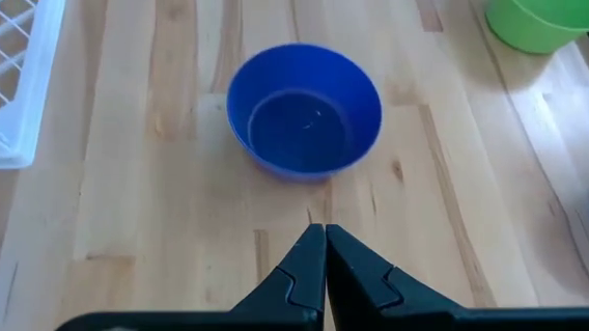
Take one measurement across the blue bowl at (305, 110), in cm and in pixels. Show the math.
Actual span ≈ 11.5 cm
Opposite edges: (255, 159), (352, 62)
Span in the image = √((352 - 255)² + (159 - 62)²) = 137 px
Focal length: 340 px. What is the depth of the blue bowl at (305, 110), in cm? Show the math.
Depth = focal length × actual span / span in the image = 340 × 11.5 / 137 = 28.5 cm
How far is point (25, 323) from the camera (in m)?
0.220
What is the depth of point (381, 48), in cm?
35.0
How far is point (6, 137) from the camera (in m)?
0.255
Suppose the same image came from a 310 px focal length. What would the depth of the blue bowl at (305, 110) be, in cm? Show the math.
Depth = focal length × actual span / span in the image = 310 × 11.5 / 137 = 26.0 cm
